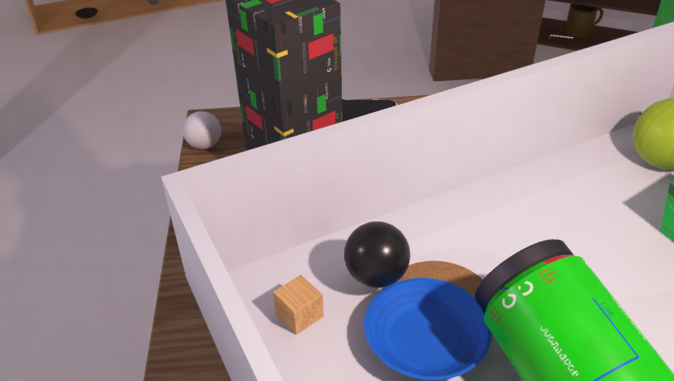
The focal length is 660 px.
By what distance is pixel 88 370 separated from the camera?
1.247 m

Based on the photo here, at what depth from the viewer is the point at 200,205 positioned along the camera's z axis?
54.4 cm

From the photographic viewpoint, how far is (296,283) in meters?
0.552

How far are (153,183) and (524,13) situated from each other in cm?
114.7

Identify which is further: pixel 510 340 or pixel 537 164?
pixel 537 164

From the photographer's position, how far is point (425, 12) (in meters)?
2.390

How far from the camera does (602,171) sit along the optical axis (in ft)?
2.308

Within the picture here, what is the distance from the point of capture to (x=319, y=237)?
24.98 inches

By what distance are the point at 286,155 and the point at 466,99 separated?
184 mm

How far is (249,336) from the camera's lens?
1.324ft

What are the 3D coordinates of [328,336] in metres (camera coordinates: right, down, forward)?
(-0.007, 0.122, 0.545)

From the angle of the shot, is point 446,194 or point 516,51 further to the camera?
point 516,51

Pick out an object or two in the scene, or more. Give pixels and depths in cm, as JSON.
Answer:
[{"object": "box", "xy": [286, 67], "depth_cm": 57.1}, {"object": "bowl", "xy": [427, 329], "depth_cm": 54.0}, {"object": "ball", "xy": [202, 130], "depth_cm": 72.4}]

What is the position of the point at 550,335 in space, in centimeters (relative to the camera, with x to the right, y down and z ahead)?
(14.2, 9.6, 43.5)

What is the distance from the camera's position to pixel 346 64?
2111mm

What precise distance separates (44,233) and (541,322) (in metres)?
1.371

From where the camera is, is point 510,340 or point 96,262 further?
point 96,262

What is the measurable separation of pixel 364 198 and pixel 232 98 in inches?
55.60
